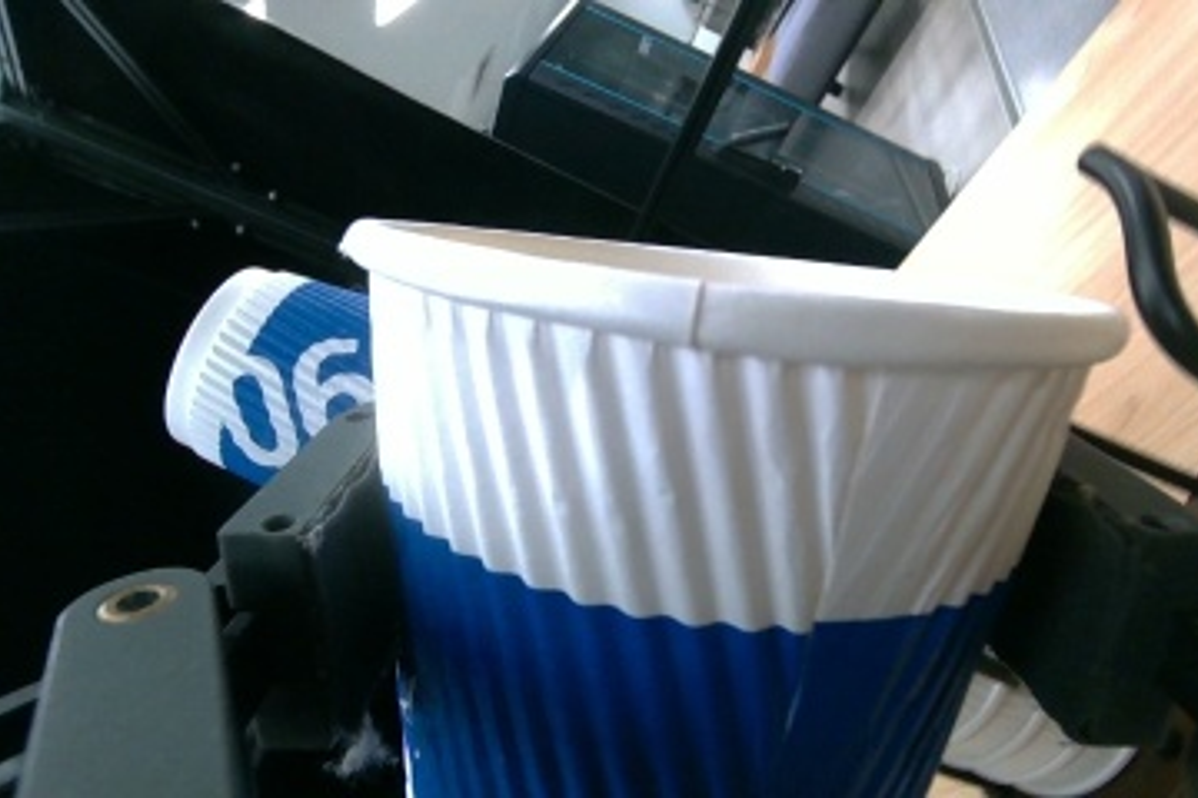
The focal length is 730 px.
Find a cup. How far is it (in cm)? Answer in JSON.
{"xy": [717, 447], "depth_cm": 5.1}
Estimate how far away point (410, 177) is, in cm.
139.8
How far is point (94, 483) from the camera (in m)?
1.354
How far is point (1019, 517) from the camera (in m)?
0.064
